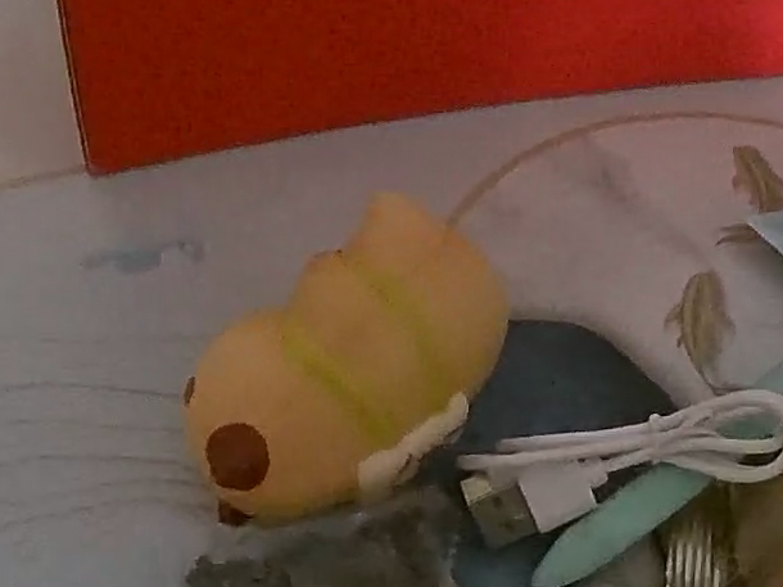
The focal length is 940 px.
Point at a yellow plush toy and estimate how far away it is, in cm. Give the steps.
Location: (320, 403)
Edges: (217, 492), (482, 255)
Apparent size = sqrt((482 - 217)**2 + (492 - 255)**2) = 356 px
Physical size ~ 7.6 cm
Depth = focal length * physical size / apparent size = 940 * 7.6 / 356 = 20.1 cm
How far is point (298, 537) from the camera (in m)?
0.194
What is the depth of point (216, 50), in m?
0.247
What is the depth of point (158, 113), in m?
0.258
